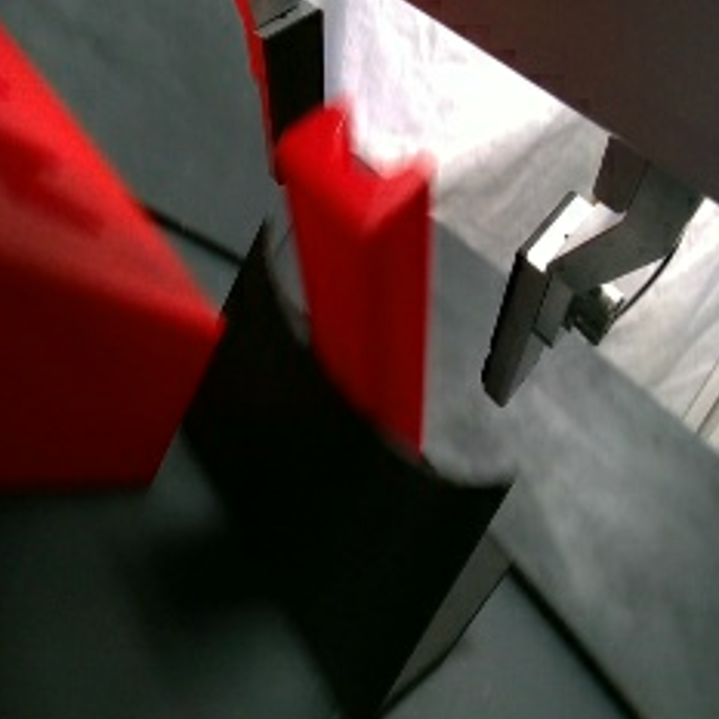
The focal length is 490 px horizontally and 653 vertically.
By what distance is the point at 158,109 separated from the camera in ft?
1.287

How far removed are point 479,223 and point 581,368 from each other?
225 millimetres

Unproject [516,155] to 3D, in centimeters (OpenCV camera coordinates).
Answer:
(19.6, -19.0, 59.7)

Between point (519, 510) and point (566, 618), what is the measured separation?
0.206ft

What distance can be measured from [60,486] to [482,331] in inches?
15.14

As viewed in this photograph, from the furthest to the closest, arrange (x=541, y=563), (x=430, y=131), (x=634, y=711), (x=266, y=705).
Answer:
(x=430, y=131), (x=541, y=563), (x=634, y=711), (x=266, y=705)

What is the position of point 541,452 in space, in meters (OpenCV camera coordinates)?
(0.147, 0.056, 0.391)

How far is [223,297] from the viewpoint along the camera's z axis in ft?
1.218

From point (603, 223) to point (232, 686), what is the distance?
122mm

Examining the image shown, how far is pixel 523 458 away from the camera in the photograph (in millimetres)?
387

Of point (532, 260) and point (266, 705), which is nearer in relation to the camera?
point (532, 260)

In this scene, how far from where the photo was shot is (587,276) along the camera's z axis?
0.096 meters

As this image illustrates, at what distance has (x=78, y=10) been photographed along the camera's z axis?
338 mm

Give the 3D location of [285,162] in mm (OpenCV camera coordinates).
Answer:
(-20, -40, 128)

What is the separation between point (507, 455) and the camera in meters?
0.388

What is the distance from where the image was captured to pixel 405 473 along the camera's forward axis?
147mm

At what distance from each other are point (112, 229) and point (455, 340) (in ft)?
1.138

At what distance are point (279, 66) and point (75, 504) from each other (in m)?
0.107

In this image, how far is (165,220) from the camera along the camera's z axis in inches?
15.50

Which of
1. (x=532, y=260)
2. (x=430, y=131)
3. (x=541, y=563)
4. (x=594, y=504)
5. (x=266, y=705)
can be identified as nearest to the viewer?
(x=532, y=260)

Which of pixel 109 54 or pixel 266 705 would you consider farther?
pixel 109 54

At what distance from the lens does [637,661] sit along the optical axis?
311mm
